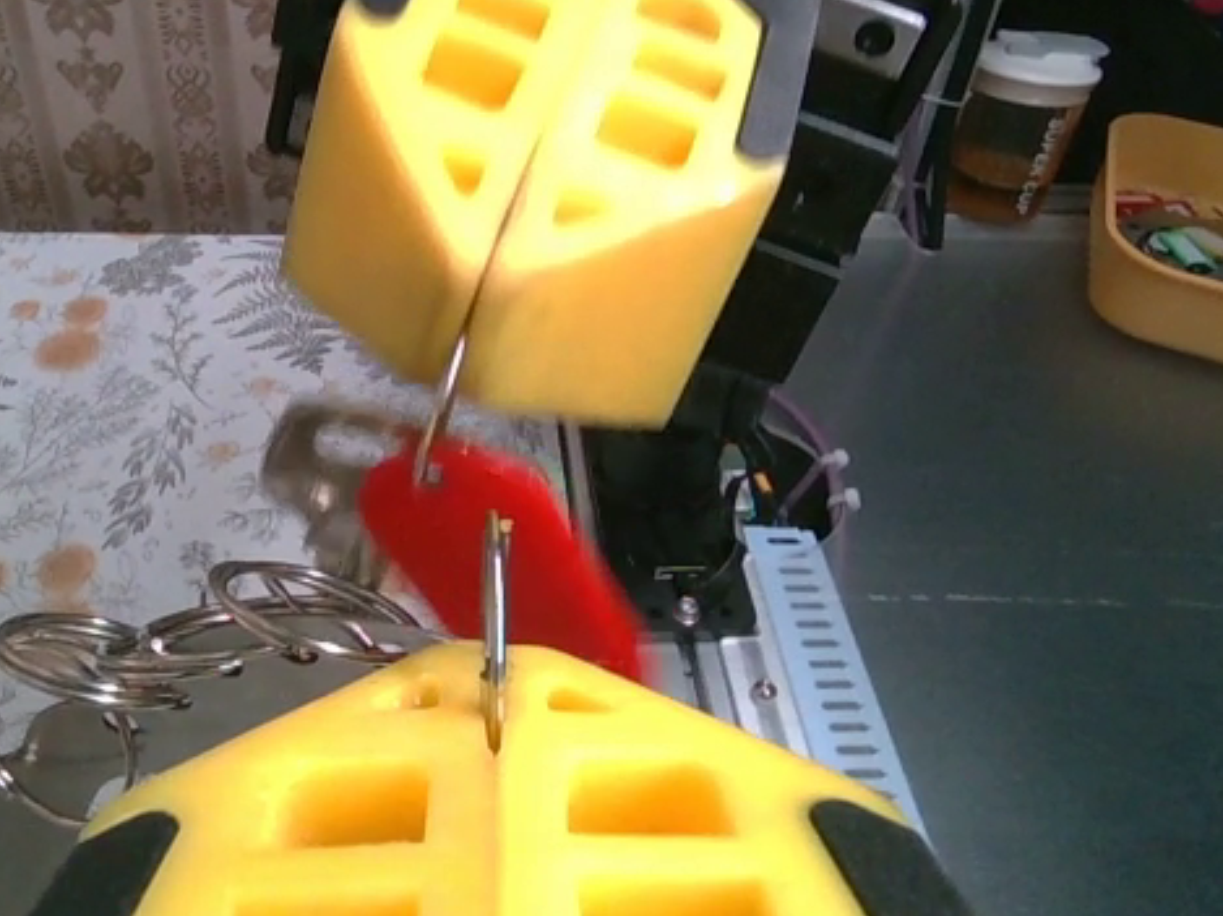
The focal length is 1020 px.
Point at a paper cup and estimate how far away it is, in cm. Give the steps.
Pixel: (1020, 113)
Edges: (987, 219), (1051, 35)
Size in the image = sqrt((1051 - 987)**2 + (219 - 35)**2) = 195 px
True size ~ 14.3 cm
Distance = focal length * true size / size in the image = 1020 * 14.3 / 195 = 74.8 cm
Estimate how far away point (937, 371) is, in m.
0.658
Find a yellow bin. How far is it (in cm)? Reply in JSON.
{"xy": [1195, 230], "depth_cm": 76.6}
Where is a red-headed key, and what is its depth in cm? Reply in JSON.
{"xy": [556, 572], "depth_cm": 11.4}
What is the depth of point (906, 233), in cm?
78.7
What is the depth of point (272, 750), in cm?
7.2
